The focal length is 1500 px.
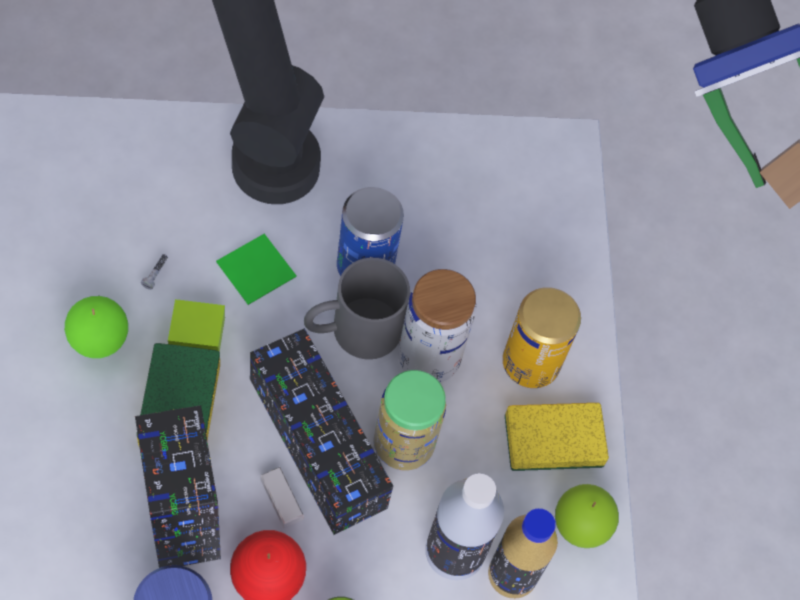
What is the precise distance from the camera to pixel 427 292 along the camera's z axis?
153.1cm

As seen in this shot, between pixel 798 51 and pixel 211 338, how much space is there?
67.1 cm

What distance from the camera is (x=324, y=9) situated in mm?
2661

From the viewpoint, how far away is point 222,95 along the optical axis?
2.56m

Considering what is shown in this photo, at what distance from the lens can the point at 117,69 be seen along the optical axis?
8.409ft

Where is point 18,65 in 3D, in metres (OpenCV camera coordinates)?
(-0.647, -0.398, 2.549)

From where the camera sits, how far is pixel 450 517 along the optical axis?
4.688ft

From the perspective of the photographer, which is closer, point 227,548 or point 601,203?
point 227,548

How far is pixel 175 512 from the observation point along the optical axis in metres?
1.38

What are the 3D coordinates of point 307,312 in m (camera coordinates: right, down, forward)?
(-0.098, 0.013, 1.597)

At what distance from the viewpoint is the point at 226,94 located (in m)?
2.56

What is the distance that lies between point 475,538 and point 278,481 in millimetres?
240

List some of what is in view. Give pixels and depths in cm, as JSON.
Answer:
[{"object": "mug", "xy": [368, 299], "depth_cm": 168.3}, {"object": "bottle", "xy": [523, 554], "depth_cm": 143.7}]

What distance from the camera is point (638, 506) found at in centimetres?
228.5

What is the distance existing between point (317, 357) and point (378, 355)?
0.328ft

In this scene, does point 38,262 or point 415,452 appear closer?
point 415,452

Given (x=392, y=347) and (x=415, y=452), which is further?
(x=392, y=347)

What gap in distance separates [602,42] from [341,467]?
4.563 ft
